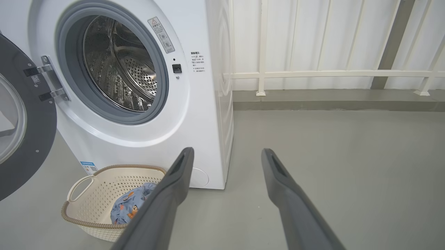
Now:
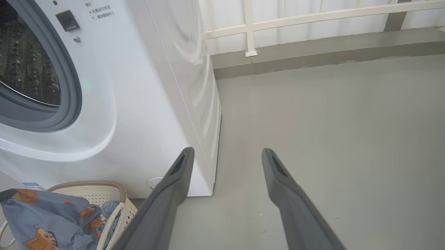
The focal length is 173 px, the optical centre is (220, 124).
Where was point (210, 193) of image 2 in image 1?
[223, 188]
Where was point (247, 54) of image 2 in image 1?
[257, 94]
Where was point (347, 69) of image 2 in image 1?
[336, 115]
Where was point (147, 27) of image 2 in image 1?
[215, 77]
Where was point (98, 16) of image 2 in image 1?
[196, 71]
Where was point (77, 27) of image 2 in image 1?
[180, 72]
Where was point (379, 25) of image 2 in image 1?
[366, 84]
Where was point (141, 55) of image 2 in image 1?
[210, 90]
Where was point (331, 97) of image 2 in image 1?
[320, 134]
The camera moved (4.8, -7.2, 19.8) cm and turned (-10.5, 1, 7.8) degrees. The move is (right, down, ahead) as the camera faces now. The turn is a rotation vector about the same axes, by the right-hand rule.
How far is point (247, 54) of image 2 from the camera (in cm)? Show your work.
Match in image 1: (257, 94)
Lens distortion: small
With the camera's turn undone = (257, 94) rotated by (10.5, -1, -7.8) degrees = (249, 55)
Disparity in x = 249 - 247 = 2 px, too small to triangulate
Depth by eye: about 98.6 cm
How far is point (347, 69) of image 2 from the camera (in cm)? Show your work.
Match in image 1: (336, 115)
Lens distortion: small
With the camera's turn undone = (336, 115) rotated by (10.5, -1, -7.8) degrees = (331, 67)
Disparity in x = 331 - 347 = -16 px
Pixels from centre = 331 - 220 = 111 px
Depth = (focal length * move right - pixels from centre * move ahead) / disparity = (173 * 4.8 - 111 * 19.8) / (-16) = (830.4 - 2197.8) / (-16) = -1367.4 / (-16) = 85.5 cm
